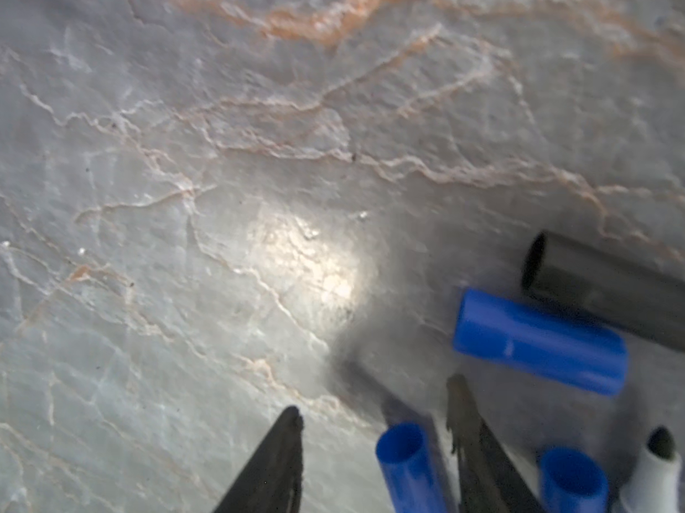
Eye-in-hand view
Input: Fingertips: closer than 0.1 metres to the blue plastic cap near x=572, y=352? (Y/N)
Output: Y
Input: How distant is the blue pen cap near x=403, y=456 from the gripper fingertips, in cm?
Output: 1.2 centimetres
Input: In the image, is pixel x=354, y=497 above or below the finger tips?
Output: below
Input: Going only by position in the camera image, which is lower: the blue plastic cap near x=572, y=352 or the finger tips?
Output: the finger tips
